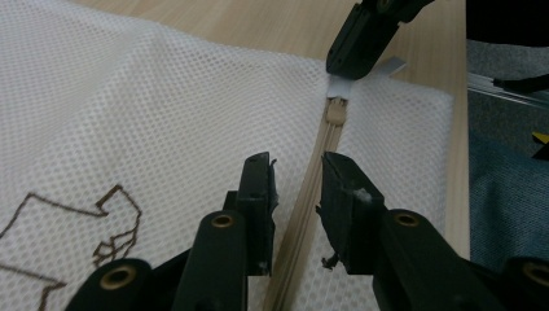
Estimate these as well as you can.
**Compute the depth of the brown outline drawing seen at column 78, row 227 in camera coordinates.
[1] 230mm [2] 134mm**
2

**What depth does the camera see the point at column 351, row 115 at?
[1] 116mm [2] 169mm**
2

**Camera-to-point at column 308, row 105 range?
[1] 31mm [2] 173mm [3] 55mm [4] 97mm**
2

**Next: the point at column 418, row 148 or the point at column 518, row 123, which is closer to the camera?
[1] the point at column 418, row 148 [2] the point at column 518, row 123**
1

**Under 400mm from the camera, the point at column 141, row 174?
[1] Yes [2] No**
1

**Estimate the camera's range to the point at column 504, row 55.
[1] 1290mm [2] 734mm**
1

**What's the depth to the point at column 170, row 35?
[1] 200mm [2] 91mm**
1

